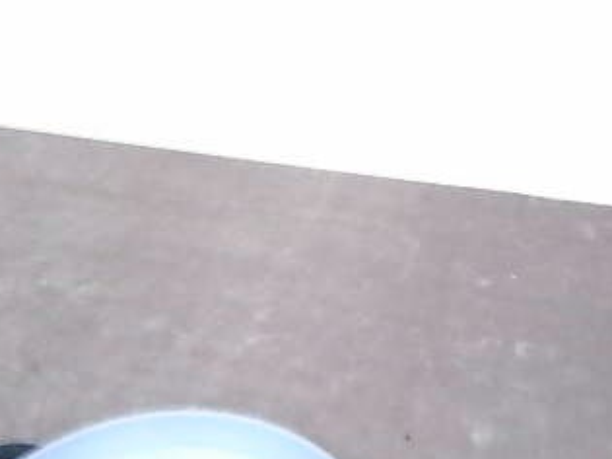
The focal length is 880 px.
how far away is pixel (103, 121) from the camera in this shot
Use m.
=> approximately 0.786 meters
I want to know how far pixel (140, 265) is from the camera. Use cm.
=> approximately 62.0 centimeters
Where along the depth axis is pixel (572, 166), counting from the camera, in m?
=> approximately 0.697 meters
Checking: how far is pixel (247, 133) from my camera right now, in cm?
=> approximately 75.5 centimeters
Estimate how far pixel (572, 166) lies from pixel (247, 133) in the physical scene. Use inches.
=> approximately 10.6 inches
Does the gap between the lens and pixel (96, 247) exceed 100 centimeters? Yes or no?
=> no
